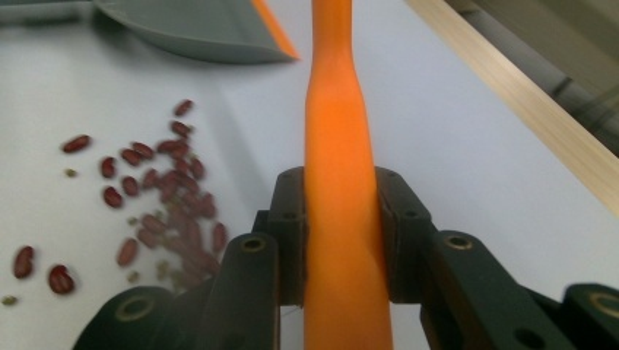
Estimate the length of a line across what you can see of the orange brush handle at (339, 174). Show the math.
Actual size ≈ 1.9 cm
Opposite edges: (305, 176), (374, 173)
Size in pixels = sqrt((374 - 305)^2 + (176 - 173)^2) = 69 px
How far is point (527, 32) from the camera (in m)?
1.18
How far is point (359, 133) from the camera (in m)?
0.09
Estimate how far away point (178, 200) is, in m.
0.19
